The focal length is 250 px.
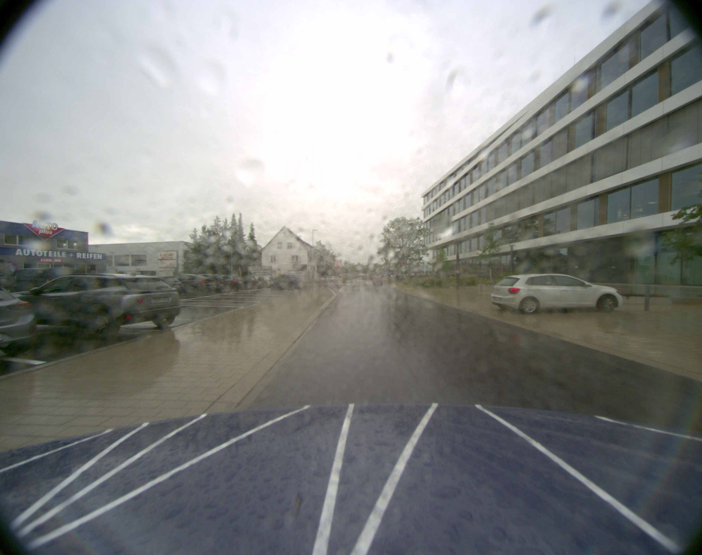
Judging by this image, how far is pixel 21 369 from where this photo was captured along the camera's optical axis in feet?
14.1

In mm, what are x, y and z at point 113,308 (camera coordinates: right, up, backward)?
(-5545, -658, -5711)

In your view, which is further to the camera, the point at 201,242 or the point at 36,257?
the point at 201,242

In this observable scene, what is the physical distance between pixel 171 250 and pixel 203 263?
74.6ft

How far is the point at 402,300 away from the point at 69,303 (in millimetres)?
26800

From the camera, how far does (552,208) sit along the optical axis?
28971mm

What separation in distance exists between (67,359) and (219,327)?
349 centimetres

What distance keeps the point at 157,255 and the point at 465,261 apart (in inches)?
3065

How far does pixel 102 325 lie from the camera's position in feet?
18.8

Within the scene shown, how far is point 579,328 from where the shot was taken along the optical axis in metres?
8.51

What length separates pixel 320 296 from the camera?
20.2m

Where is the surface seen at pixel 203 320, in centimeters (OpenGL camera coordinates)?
(-544, -149, -898)

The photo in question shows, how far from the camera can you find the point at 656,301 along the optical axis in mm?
10083

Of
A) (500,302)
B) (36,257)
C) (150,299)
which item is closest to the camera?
(150,299)

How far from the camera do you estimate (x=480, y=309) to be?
11241 millimetres

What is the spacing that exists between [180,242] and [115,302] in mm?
70235

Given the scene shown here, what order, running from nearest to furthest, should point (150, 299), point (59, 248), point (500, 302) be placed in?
point (150, 299), point (500, 302), point (59, 248)

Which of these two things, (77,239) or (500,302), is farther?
(77,239)

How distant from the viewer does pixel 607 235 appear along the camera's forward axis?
2293cm

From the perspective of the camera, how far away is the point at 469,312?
10.5 metres

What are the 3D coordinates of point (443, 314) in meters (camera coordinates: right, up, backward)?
(3.75, -1.42, -10.16)

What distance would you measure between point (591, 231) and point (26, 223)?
70.0 meters
